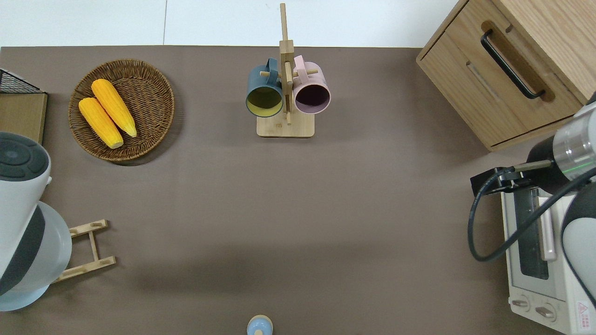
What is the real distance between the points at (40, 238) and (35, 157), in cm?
9.3
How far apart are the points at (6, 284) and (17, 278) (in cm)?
1.1
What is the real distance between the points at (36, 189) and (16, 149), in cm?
4.8
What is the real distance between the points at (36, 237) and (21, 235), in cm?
1.8
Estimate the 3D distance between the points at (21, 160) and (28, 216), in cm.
6.3
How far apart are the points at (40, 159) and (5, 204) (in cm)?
5.7
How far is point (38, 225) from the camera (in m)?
0.37
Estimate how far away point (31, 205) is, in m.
0.36
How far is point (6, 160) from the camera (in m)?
0.34
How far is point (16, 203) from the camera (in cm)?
34.0
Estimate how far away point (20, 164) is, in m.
0.34
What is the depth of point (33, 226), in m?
0.36
